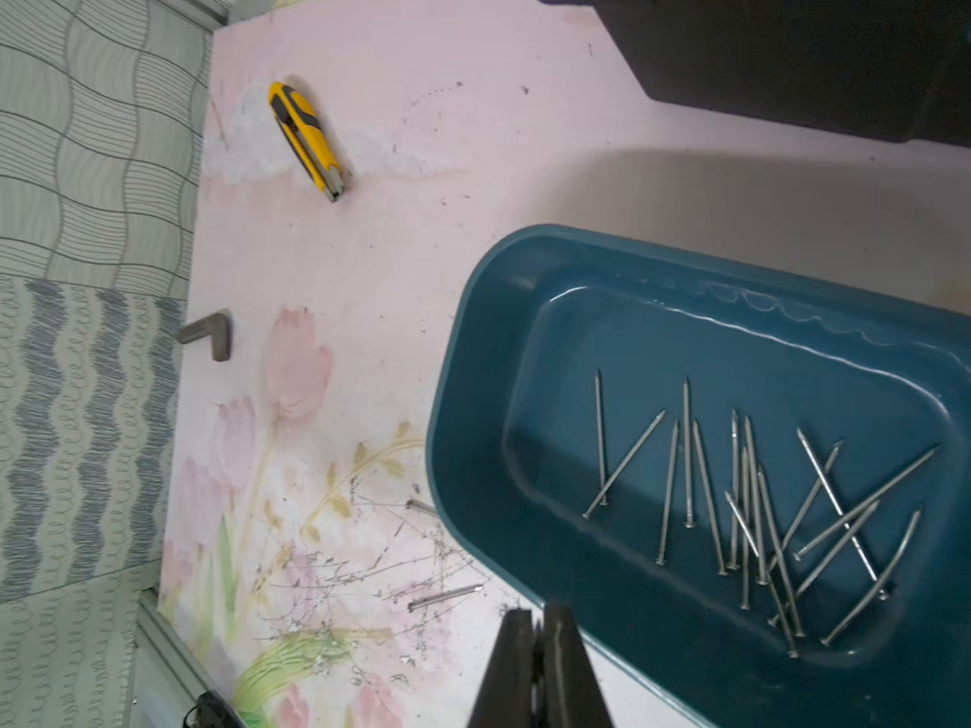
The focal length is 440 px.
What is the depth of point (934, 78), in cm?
14.3
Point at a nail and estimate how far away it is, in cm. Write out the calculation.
Location: (662, 410)
Endpoints: (583, 517), (663, 410)
Size in pixels = sqrt((663 - 583)**2 + (517 - 410)**2) = 134 px
Physical size ~ 7.6 cm
Distance = focal length * physical size / size in pixels = 440 * 7.6 / 134 = 25.0 cm
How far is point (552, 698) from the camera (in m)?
0.071
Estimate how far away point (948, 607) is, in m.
0.167
